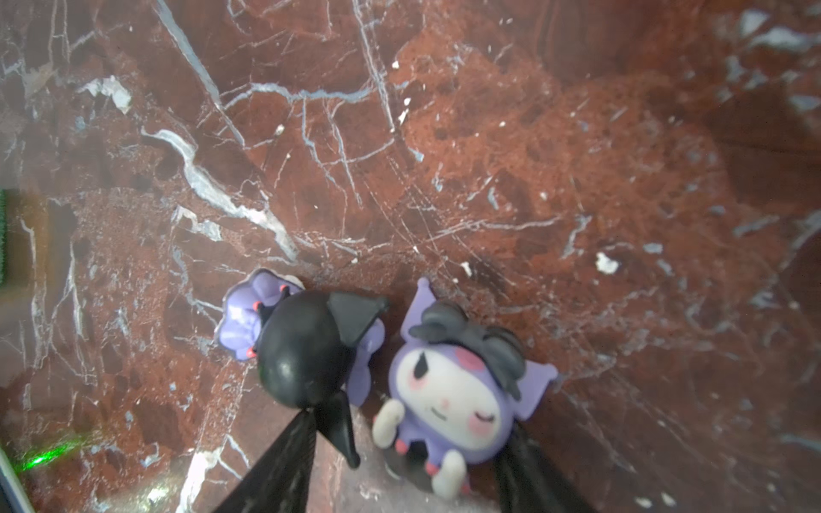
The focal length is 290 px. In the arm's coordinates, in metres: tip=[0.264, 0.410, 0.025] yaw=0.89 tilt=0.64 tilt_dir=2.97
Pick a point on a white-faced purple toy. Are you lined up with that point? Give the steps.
White-faced purple toy: at (447, 400)
Where the gripper would land if lowered straight down: (396, 423)
Gap right in the picture ≈ 0.020 m
Gap up in the picture ≈ 0.015 m
Picture right, in the arm's axes = (cos(yaw), sin(yaw)) = (cos(0.89), sin(0.89)) = (0.629, 0.777)
Picture up, in the arm's axes = (-sin(yaw), cos(yaw)) = (-0.777, 0.629)
Move = gap right × picture right + gap up × picture up = 0.020 × (0.629, 0.777) + 0.015 × (-0.777, 0.629) = (0.001, 0.025) m
Goal = tip + move = (0.264, 0.410) + (0.001, 0.025) = (0.265, 0.435) m
Distance to move = √(0.001² + 0.025²) = 0.025 m
Lined up (within 0.02 m)? 0.025 ≥ 0.02, so no
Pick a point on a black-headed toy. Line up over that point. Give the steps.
Black-headed toy: at (302, 355)
Where the gripper would land if lowered straight down: (396, 423)
Gap right in the picture ≈ -0.025 m
Gap up in the picture ≈ 0.022 m
Picture right, in the arm's axes = (cos(yaw), sin(yaw)) = (cos(0.89), sin(0.89)) = (0.629, 0.777)
Picture up, in the arm's axes = (-sin(yaw), cos(yaw)) = (-0.777, 0.629)
Move = gap right × picture right + gap up × picture up = -0.025 × (0.629, 0.777) + 0.022 × (-0.777, 0.629) = (-0.033, -0.006) m
Goal = tip + move = (0.264, 0.410) + (-0.033, -0.006) = (0.231, 0.404) m
Distance to move = √((-0.033)² + (-0.006)²) = 0.034 m
Lined up already (within 0.02 m)? 0.034 ≥ 0.02, so no
